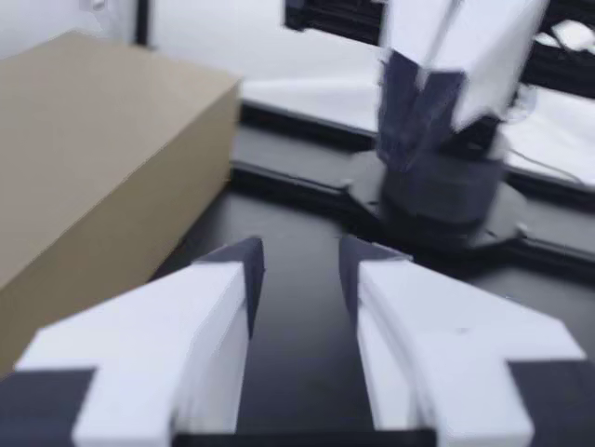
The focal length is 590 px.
camera-to-surface at (x=182, y=115) distance ... 19.5 inches
depth gap the surface at (x=564, y=140) vs the surface at (x=48, y=273) ... 20.5 inches
measured depth of the surface at (x=204, y=193) ... 23.0 inches
